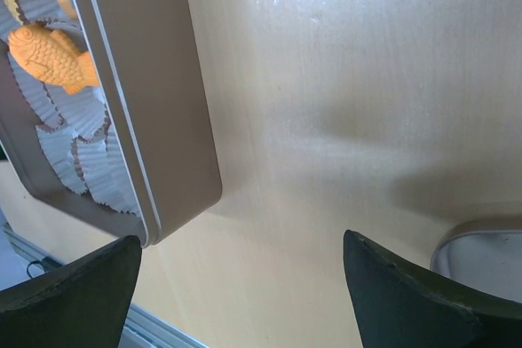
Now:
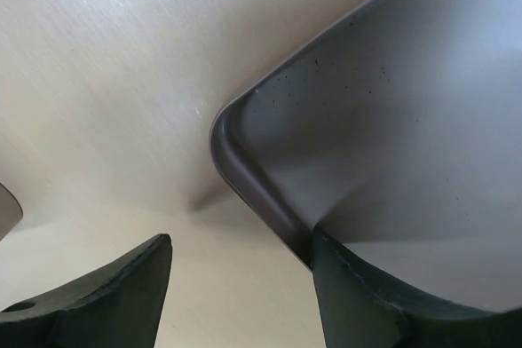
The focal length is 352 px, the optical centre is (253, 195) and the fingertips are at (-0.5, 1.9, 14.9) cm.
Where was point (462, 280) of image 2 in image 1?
out of view
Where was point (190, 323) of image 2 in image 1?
[287, 343]
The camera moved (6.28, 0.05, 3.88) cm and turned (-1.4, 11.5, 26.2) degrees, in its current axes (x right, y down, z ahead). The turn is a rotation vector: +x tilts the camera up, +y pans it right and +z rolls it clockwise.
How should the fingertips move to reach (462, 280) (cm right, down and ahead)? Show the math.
Same point in image 1: out of view, so can't triangulate
Depth ≈ 14.8 cm
Right of the camera = (x - centre x) · depth / focal length = (462 - 253) · 14.8 / 352 = 8.8 cm
Down from the camera = (y - centre y) · depth / focal length = (280 - 195) · 14.8 / 352 = 3.6 cm
Offset = (right, down, depth) - fingertips = (8.8, 3.6, 14.8) - (-0.5, 1.9, 14.9) = (9.3, 1.7, -0.1) cm
Between the fingers? no
